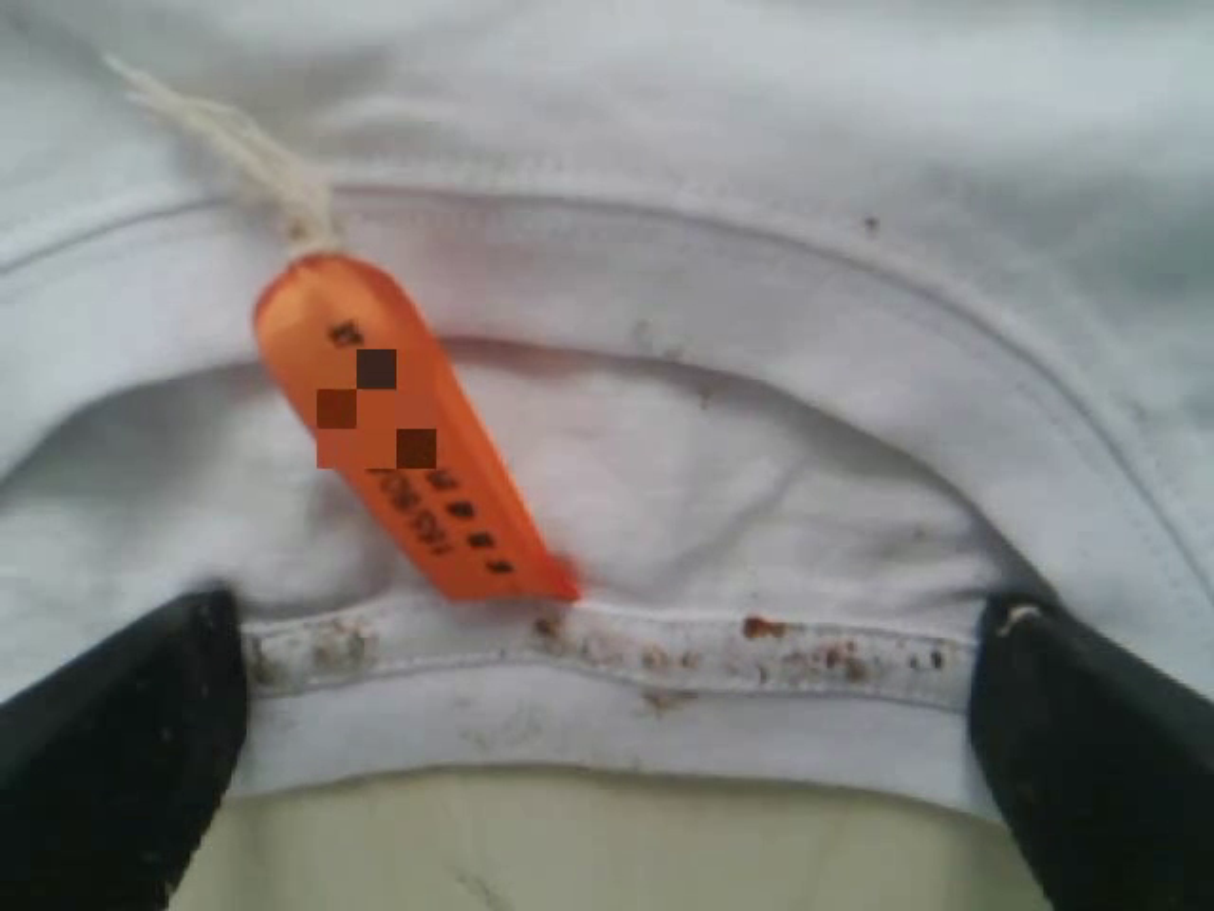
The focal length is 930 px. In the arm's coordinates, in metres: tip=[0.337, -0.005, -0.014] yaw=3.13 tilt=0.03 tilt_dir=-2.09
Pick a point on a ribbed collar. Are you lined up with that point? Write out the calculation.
Ribbed collar: at (645, 665)
Where the gripper would land: (615, 637)
Offset right in the image: about 0.004 m
Offset up in the image: about -0.004 m
Image right, in the arm's axes = (cos(yaw), sin(yaw)) = (cos(3.13), sin(3.13)) = (-1.000, 0.012)
Image up, in the arm's axes = (-sin(yaw), cos(yaw)) = (-0.012, -1.000)
Move = offset right * image right + offset up * image up = 0.004 * (-1.000, 0.012) + (-0.004) * (-0.012, -1.000) = (-0.004, 0.004) m
Goal = tip + move = (0.337, -0.005) + (-0.004, 0.004) = (0.333, -0.001) m
Distance to move = sqrt((-0.004)^2 + 0.004^2) = 0.006 m
Lined up (within 0.02 m)? 0.006 < 0.02, so yes
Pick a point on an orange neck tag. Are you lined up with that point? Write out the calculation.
Orange neck tag: at (408, 437)
Where the gripper would land: (615, 637)
Offset right in the image: about -0.023 m
Offset up in the image: about 0.033 m
Image right, in the arm's axes = (cos(yaw), sin(yaw)) = (cos(3.13), sin(3.13)) = (-1.000, 0.012)
Image up, in the arm's axes = (-sin(yaw), cos(yaw)) = (-0.012, -1.000)
Move = offset right * image right + offset up * image up = -0.023 * (-1.000, 0.012) + 0.033 * (-0.012, -1.000) = (0.023, -0.033) m
Goal = tip + move = (0.337, -0.005) + (0.023, -0.033) = (0.360, -0.038) m
Distance to move = sqrt(0.023^2 + (-0.033)^2) = 0.040 m
Lined up (within 0.02 m)? 0.040 >= 0.02, so no
